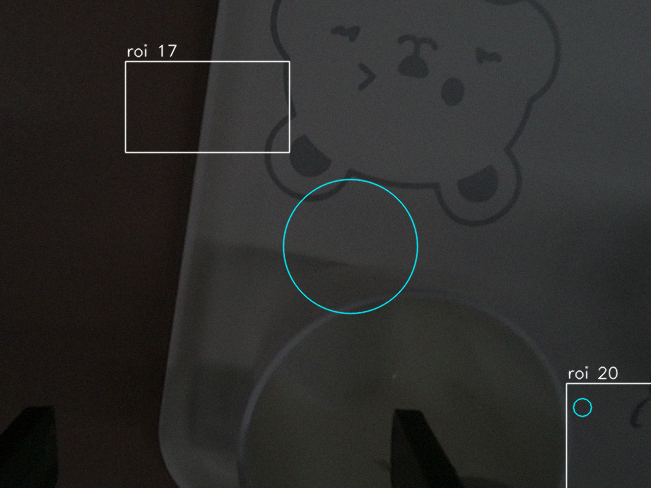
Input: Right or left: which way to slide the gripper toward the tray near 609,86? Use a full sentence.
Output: To center on the tray near 609,86, the arm must translate right.
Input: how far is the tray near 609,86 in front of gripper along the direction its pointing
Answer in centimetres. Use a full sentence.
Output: Projected onto the approach axis, the distance from the fingertips to the tray near 609,86 comes to 5.0 centimeters.
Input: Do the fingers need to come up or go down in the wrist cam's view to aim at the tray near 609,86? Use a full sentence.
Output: The gripper, to aim squarely at the tray near 609,86, must move in the image up.
